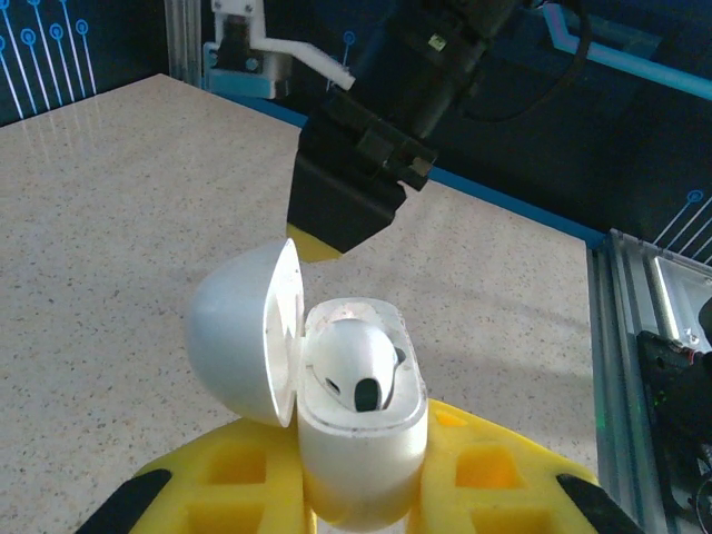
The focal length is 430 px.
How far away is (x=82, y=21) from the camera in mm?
548

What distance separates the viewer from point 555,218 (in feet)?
2.123

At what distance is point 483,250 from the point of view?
52.7cm

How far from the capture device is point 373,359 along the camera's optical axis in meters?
0.064

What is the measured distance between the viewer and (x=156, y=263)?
0.399 meters

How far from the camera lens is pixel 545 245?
0.566m

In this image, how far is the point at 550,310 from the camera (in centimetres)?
47.1

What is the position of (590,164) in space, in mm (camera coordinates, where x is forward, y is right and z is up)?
(595, 324, 142)

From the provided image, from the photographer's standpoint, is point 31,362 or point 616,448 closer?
point 31,362

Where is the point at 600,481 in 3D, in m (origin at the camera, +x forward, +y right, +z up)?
(0.334, 0.191, -0.168)

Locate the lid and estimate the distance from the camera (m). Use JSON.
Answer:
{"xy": [239, 335], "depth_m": 0.058}

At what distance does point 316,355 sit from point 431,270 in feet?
1.373

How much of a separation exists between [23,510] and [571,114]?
66.8 centimetres

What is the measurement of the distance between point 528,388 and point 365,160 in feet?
0.914

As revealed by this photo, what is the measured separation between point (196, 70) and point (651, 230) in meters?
0.753

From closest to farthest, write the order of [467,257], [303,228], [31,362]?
[303,228] < [31,362] < [467,257]

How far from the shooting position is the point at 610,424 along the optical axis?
0.387 meters

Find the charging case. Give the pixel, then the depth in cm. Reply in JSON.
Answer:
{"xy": [362, 446], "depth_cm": 5.7}

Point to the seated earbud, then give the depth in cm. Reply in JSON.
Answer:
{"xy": [354, 368], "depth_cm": 6.3}

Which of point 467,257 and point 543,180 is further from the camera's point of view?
point 543,180
